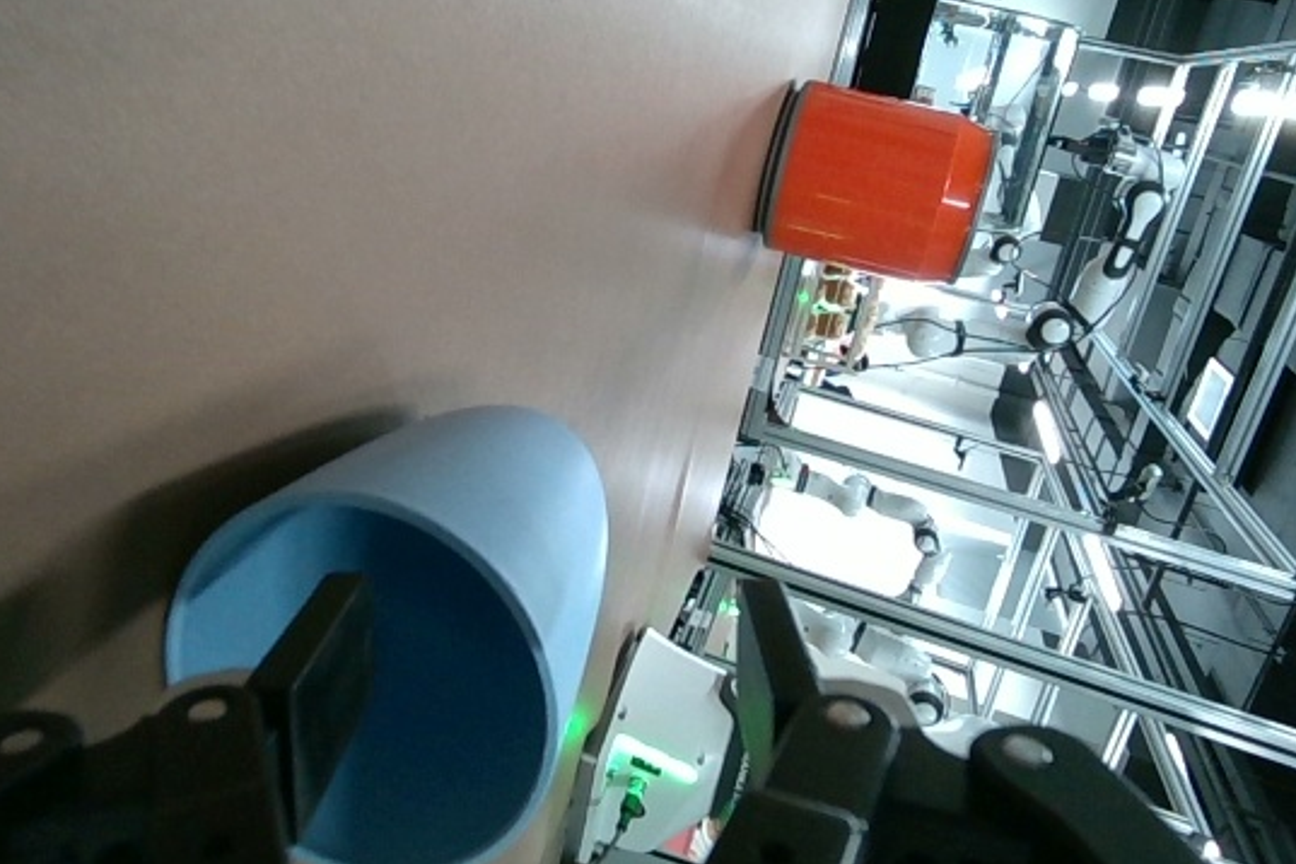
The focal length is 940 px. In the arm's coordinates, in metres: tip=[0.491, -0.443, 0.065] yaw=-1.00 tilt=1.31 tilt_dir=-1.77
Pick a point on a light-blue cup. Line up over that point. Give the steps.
Light-blue cup: at (469, 512)
Going straight down, the gripper lands at: (543, 649)
Gap right in the picture ≈ 0.014 m, after correcting for the viewing angle (in raw pixels, the point is left of the landing spot)
Gap up in the picture ≈ 0.012 m
Picture right, in the arm's axes = (cos(yaw), sin(yaw)) = (cos(-1.00), sin(-1.00)) = (0.540, -0.841)
Picture up, in the arm's axes = (-sin(yaw), cos(yaw)) = (0.841, 0.540)
Move = gap right × picture right + gap up × picture up = 0.014 × (0.540, -0.841) + 0.012 × (0.841, 0.540) = (0.018, -0.005) m
Goal = tip + move = (0.491, -0.443) + (0.018, -0.005) = (0.509, -0.448) m
Distance to move = √(0.018² + (-0.005)²) = 0.019 m
Lined up to begin with (within 0.02 m)? 0.019 < 0.02, so yes
